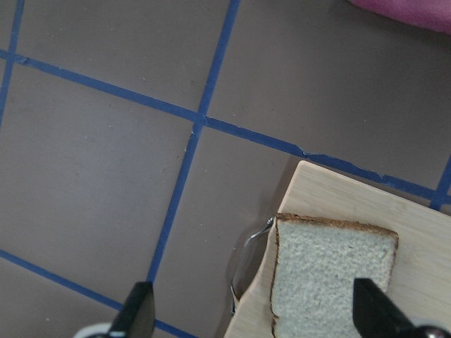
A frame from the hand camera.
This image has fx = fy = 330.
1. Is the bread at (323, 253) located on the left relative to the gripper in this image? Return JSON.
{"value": false}
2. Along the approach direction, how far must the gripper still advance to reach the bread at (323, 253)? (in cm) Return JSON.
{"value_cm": 12.9}
